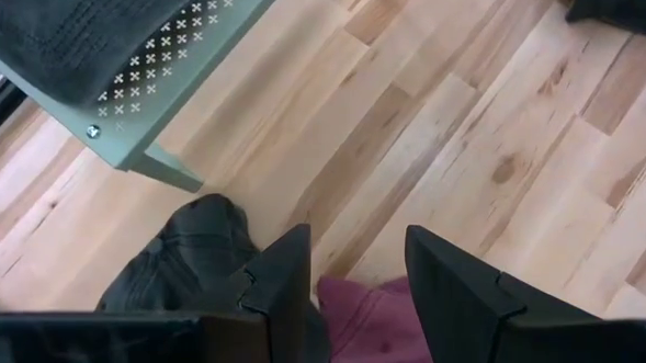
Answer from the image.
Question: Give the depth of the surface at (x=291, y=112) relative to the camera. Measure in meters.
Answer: 0.390 meters

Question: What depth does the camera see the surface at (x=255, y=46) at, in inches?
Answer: 15.9 inches

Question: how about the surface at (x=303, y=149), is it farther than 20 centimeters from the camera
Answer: yes

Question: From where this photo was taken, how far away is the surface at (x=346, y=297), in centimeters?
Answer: 31.3 centimeters

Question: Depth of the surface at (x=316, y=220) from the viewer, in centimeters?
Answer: 37.0 centimeters

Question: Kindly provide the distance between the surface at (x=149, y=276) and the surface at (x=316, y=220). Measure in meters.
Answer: 0.166 meters

